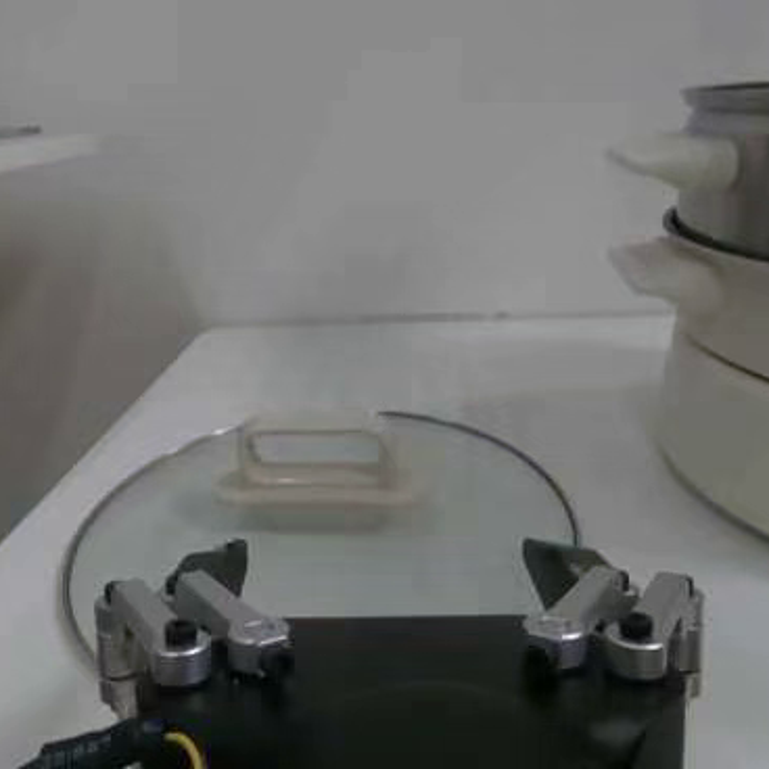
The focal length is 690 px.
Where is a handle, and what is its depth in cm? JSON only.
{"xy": [690, 161], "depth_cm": 33.0}
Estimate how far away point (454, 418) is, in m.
0.51
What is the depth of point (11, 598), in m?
0.36
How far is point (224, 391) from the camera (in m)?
0.58
